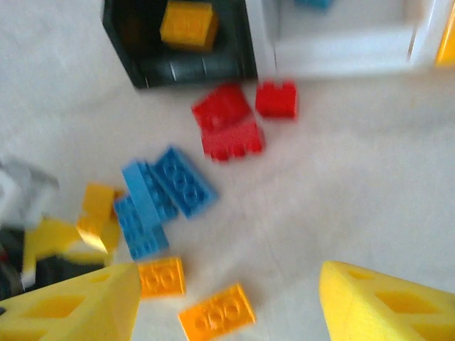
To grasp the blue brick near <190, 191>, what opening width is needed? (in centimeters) 3.4cm.
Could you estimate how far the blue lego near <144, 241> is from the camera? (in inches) 10.2in.
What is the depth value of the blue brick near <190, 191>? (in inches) 9.9in.
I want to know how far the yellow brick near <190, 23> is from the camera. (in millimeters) 259mm.
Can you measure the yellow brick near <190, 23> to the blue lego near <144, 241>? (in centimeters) 20.9cm.
